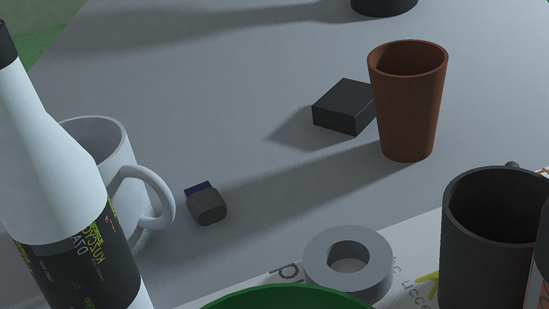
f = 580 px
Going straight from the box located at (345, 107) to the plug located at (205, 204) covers 6.8 inches.
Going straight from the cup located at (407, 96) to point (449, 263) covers 6.4 inches.
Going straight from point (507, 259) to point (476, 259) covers 0.7 inches.
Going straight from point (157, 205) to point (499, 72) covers 15.1 inches.
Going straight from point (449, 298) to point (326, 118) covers 9.7 inches.
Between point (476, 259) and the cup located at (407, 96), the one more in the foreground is point (476, 259).
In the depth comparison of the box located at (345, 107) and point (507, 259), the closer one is point (507, 259).
